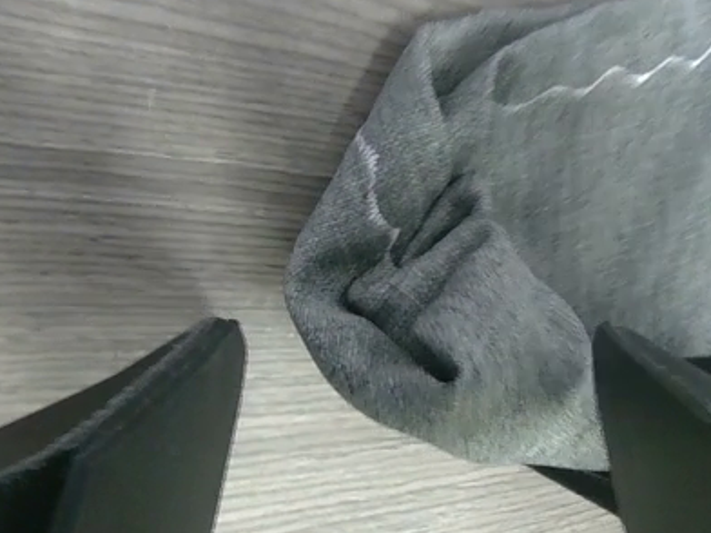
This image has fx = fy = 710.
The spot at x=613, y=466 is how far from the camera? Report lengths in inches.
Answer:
5.2
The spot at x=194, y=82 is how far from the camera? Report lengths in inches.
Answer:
5.7
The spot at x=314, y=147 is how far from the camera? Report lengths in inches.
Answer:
6.3
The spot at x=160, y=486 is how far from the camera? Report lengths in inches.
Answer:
4.3
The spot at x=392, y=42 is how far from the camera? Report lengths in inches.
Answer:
6.3
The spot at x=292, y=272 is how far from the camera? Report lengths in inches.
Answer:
6.1
